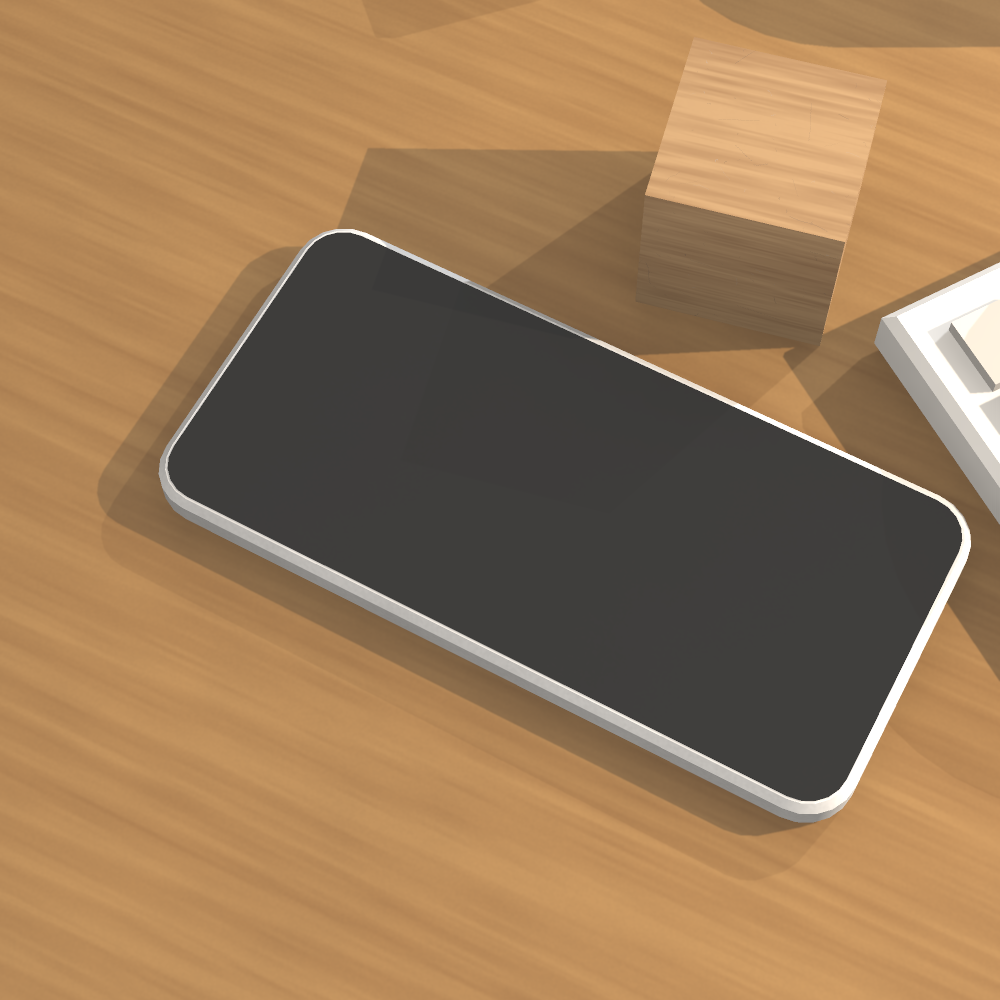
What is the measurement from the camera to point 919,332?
43.4cm

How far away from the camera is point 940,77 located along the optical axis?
47.9cm

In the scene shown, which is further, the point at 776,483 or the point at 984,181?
the point at 984,181

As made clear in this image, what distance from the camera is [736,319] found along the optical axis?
44.9cm

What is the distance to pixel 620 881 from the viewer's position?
0.400 m

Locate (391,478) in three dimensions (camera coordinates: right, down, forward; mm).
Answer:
(-21, -4, 428)

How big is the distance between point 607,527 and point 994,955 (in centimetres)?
10.7

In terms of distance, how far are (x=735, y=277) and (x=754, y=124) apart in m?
0.031

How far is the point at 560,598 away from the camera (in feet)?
1.365

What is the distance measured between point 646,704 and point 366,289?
4.18 inches

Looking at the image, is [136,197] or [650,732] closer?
[650,732]

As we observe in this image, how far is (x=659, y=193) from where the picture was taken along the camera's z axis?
0.419 m

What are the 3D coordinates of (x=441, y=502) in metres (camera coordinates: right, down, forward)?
(-0.011, 0.000, 0.425)

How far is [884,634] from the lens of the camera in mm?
412

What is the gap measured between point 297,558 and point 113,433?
0.168 ft

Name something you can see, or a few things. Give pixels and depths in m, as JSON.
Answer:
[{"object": "phone", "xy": [572, 520], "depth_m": 0.423}]

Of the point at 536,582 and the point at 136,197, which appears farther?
the point at 136,197

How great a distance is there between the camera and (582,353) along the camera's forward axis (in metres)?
0.440
